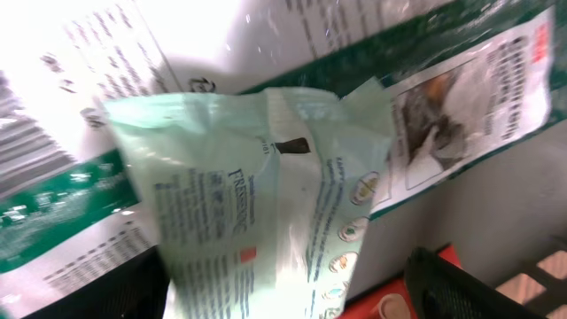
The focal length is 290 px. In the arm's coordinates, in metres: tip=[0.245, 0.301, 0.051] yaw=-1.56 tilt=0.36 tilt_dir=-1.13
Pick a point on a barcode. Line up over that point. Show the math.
Barcode: pixel (34, 159)
Where the gripper would land: (261, 221)
Error right in the image ≈ -0.072 m
Error up in the image ≈ 0.034 m
Image right, in the arm's axes = (cos(yaw), sin(yaw)) = (cos(-1.56), sin(-1.56)) = (0.011, -1.000)
Image up, in the arm's axes = (-sin(yaw), cos(yaw)) = (1.000, 0.011)
Move = error right × image right + error up × image up = -0.072 × (0.011, -1.000) + 0.034 × (1.000, 0.011) = (0.033, 0.072) m
New position = tip + move = (0.245, 0.301) + (0.033, 0.072) = (0.278, 0.373) m
Length of the move = √(0.033² + 0.072²) = 0.079 m
Lined up to begin with (within 0.02 m)? 0.079 ≥ 0.02, so no
